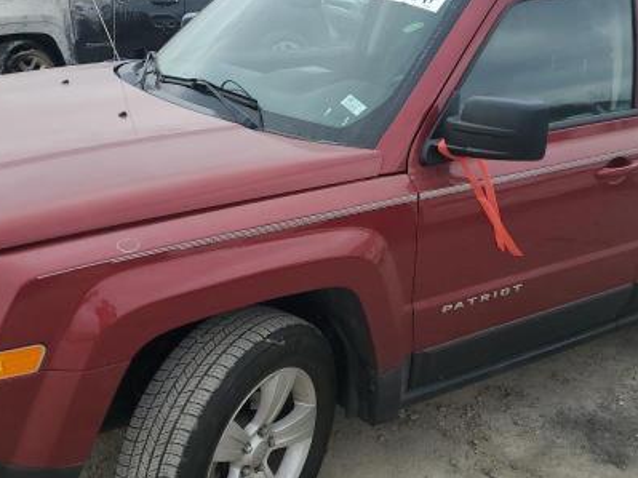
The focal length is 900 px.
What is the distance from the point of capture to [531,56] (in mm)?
3116

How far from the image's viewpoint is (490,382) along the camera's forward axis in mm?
4048

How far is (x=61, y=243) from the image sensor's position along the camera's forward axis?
2.24 m

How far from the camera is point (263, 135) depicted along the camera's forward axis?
9.25ft

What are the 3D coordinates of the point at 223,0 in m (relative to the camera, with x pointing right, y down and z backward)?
(-0.40, -1.00, -3.78)

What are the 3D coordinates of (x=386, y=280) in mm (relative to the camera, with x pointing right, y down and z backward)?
(207, 127, -2771)

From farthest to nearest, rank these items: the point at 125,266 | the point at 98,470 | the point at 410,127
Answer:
the point at 98,470
the point at 410,127
the point at 125,266

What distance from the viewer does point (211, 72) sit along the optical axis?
330cm

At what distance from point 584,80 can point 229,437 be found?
1817mm

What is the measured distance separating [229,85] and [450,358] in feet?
4.02

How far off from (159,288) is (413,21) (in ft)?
4.32

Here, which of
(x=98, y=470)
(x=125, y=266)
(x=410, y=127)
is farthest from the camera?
(x=98, y=470)

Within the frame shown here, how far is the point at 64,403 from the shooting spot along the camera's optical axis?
2279 mm

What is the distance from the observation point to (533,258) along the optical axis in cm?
322

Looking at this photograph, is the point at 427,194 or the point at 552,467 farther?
the point at 552,467

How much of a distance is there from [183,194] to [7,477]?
83 cm

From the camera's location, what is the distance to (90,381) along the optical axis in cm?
228

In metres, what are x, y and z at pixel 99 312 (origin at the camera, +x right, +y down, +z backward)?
(-0.53, 0.18, -2.24)

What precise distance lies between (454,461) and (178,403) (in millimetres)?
1401

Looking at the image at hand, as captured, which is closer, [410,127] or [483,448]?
[410,127]

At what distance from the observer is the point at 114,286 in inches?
88.7

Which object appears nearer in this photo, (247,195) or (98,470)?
(247,195)

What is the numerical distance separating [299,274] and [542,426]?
5.49ft
